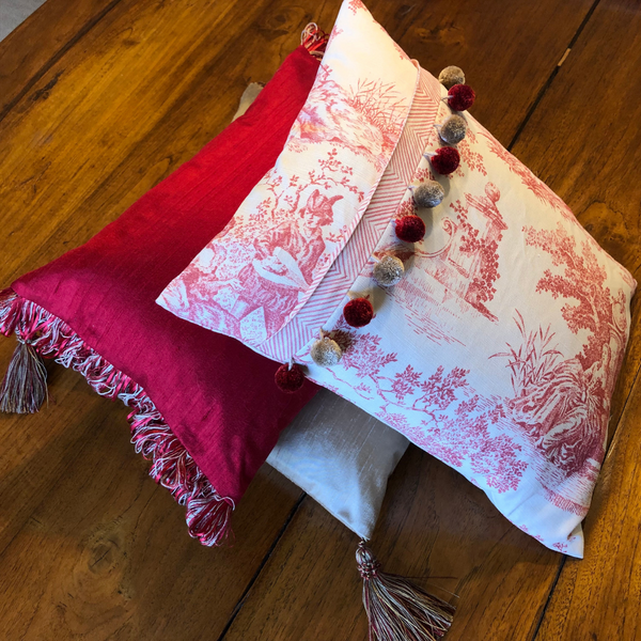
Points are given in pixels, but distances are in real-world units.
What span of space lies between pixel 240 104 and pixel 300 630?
86 centimetres

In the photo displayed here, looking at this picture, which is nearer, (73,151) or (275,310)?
(275,310)

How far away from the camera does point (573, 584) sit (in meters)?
0.77

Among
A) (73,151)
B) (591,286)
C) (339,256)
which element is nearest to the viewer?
(339,256)

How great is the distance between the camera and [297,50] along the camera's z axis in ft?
2.61

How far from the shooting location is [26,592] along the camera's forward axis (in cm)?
75

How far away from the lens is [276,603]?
0.77 metres

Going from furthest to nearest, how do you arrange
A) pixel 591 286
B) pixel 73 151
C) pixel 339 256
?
pixel 73 151
pixel 591 286
pixel 339 256

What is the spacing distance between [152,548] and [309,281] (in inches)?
19.5

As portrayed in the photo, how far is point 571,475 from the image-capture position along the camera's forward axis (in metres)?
0.71

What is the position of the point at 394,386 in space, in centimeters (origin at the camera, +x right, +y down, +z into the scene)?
(8, 7, 60)

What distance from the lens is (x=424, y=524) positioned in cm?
81

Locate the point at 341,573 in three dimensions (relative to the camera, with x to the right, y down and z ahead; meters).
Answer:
(0.03, 0.37, 0.79)

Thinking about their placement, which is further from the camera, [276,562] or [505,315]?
[276,562]

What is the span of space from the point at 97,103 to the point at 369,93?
0.62m

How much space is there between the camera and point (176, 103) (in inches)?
39.4

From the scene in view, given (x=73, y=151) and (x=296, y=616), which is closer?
(x=296, y=616)

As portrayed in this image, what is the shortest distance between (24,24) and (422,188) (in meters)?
0.92

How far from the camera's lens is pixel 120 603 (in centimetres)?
76

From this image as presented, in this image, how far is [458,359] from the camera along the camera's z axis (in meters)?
0.61

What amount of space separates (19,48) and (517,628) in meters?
1.29

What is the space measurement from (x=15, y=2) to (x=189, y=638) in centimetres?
131

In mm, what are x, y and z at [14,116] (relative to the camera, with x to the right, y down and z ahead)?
(-553, -368, 972)
